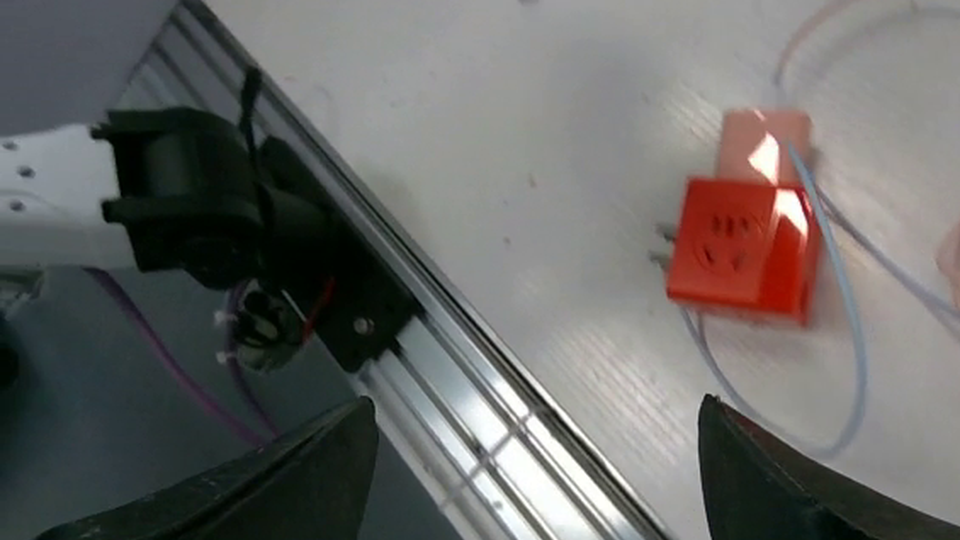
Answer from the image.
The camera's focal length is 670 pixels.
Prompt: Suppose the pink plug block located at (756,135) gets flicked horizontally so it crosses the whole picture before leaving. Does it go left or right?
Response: left

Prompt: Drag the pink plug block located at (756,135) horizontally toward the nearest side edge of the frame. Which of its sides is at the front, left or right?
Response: right

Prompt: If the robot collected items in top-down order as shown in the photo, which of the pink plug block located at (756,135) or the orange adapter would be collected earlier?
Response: the pink plug block

